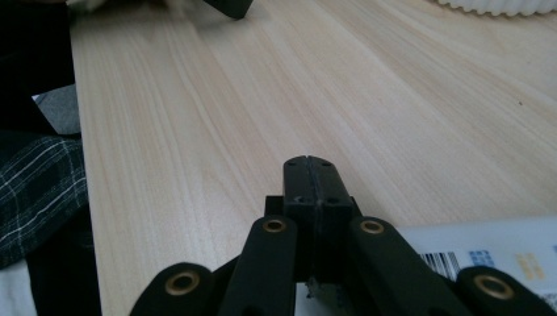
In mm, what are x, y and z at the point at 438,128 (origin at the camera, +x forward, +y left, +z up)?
(139, -78, 14)

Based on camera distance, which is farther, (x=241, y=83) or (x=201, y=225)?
(x=241, y=83)

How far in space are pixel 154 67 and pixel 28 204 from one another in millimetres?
133

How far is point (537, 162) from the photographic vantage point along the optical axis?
0.121 meters

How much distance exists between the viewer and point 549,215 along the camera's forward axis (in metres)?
0.110

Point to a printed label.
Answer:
(488, 254)

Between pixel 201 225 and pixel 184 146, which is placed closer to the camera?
pixel 201 225

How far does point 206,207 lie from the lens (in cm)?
14.7

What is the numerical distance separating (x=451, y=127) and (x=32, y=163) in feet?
0.917

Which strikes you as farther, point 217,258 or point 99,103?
point 99,103

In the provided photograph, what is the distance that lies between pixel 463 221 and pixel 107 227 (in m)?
0.175

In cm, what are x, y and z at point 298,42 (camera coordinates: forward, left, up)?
(19.1, -1.4, 7.7)

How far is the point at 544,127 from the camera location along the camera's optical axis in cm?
12.7

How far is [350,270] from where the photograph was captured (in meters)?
0.072

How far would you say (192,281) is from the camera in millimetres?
56

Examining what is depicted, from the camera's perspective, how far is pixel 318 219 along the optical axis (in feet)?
0.250

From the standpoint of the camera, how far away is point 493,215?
0.378 feet

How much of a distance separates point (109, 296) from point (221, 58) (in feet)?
0.515
